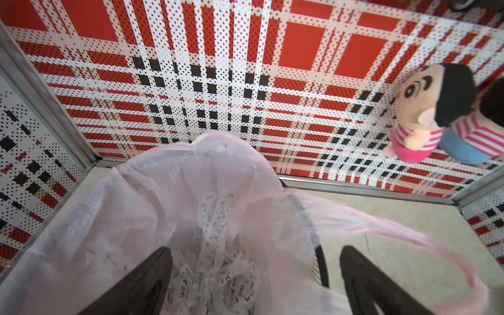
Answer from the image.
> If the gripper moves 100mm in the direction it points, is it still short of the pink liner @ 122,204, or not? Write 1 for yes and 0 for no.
0
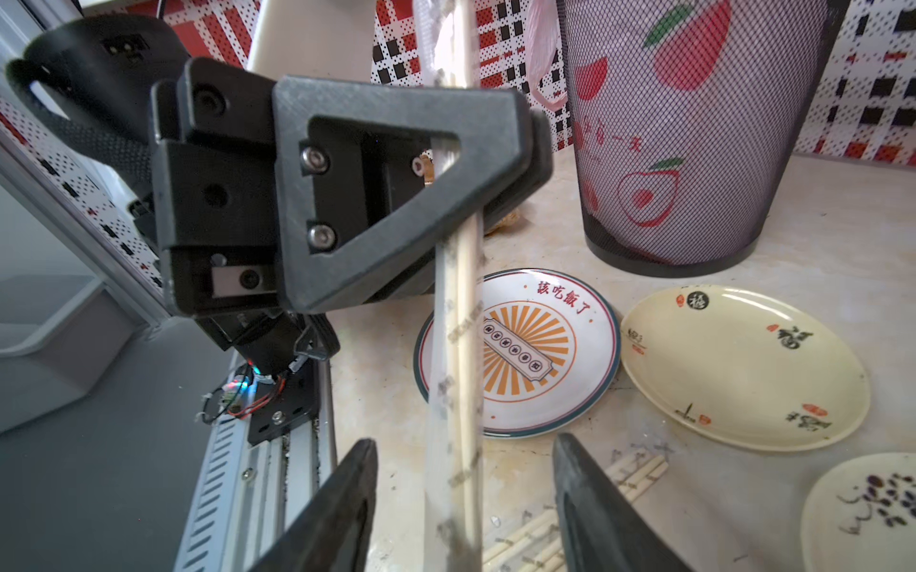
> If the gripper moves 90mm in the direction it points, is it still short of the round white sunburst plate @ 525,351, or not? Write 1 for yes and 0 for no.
1
